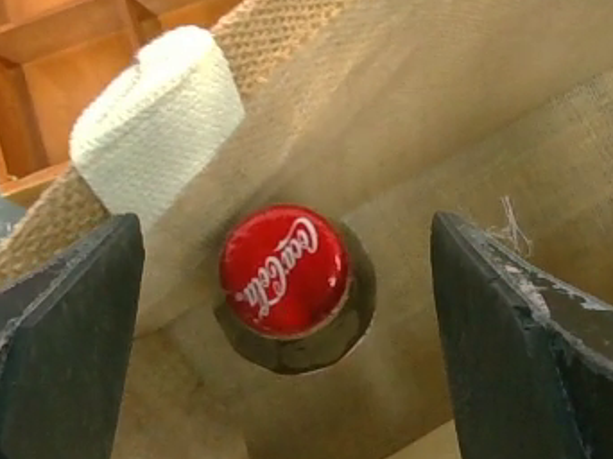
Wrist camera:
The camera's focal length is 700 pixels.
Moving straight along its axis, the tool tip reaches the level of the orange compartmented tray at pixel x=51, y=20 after 209 millimeters.
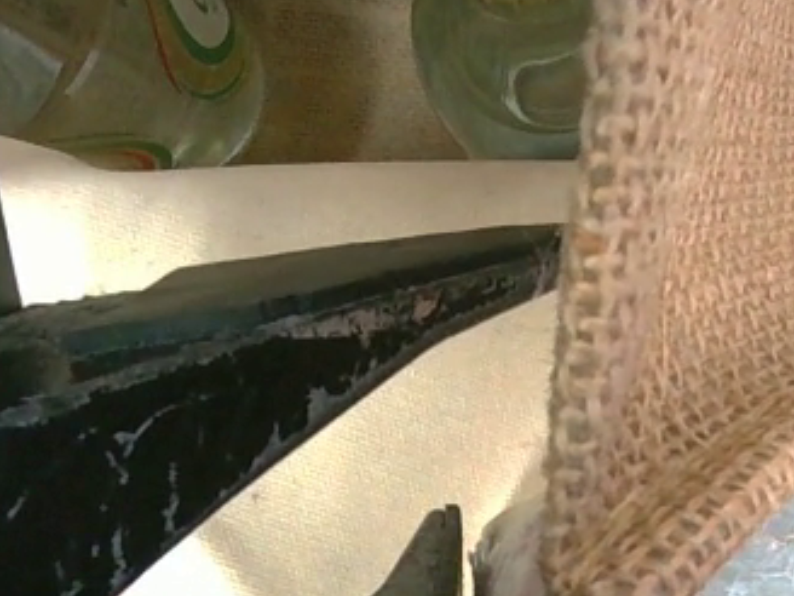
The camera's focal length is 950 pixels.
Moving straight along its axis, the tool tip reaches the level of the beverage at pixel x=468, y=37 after 80 millimeters.
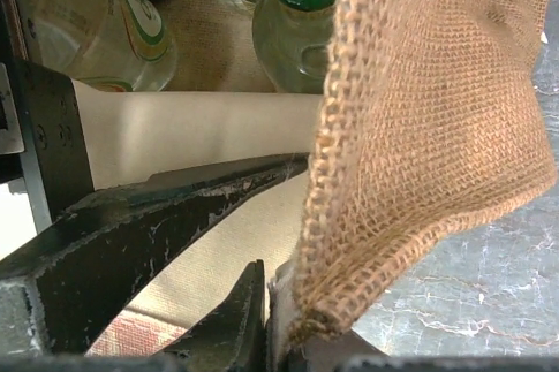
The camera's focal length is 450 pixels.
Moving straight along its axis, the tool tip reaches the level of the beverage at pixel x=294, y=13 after 54 millimeters.
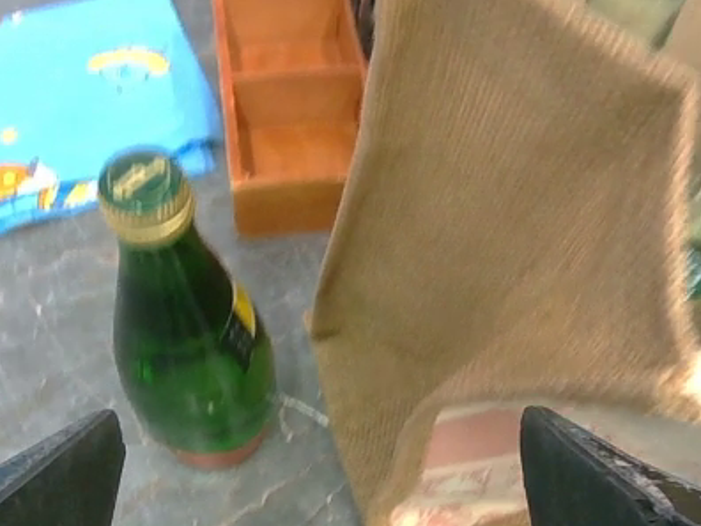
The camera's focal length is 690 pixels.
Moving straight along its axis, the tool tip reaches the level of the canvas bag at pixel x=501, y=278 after 77 millimeters.
